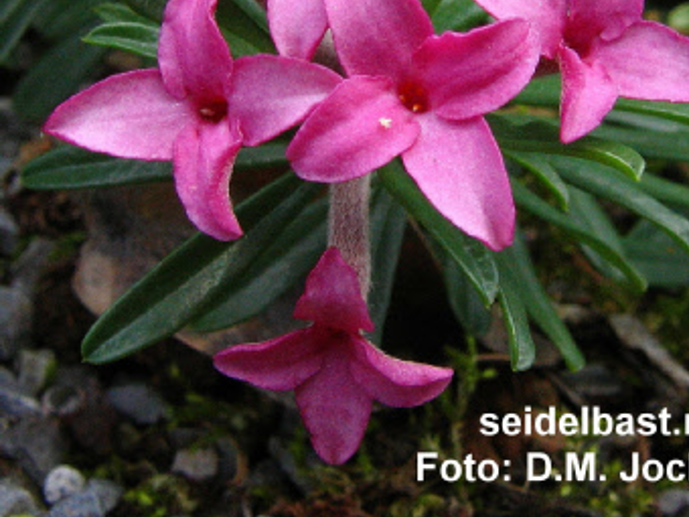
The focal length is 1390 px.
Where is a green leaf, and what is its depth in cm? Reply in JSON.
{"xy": [120, 169], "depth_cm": 11.7}
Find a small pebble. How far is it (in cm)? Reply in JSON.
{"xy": [138, 404], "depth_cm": 13.5}
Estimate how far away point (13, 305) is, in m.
0.141
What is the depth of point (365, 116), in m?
0.094
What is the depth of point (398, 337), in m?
0.138
